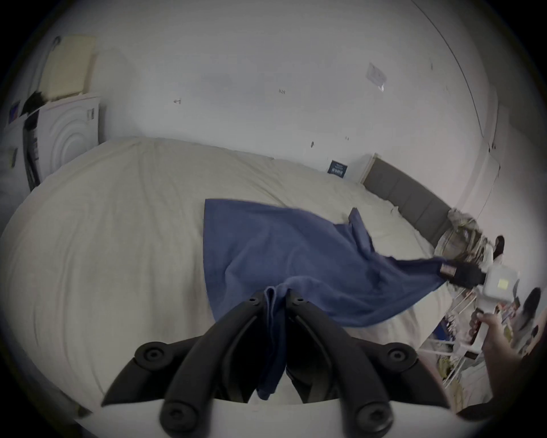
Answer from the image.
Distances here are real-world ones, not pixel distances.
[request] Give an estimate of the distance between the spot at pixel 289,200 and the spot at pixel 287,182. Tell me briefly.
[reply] It comes to 6.8 in.
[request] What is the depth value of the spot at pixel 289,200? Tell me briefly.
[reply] The depth is 22.3 in.
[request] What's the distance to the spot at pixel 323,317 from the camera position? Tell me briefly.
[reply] Maybe 2.8 in.
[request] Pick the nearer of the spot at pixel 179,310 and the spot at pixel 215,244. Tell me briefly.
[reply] The spot at pixel 179,310 is nearer the lens.
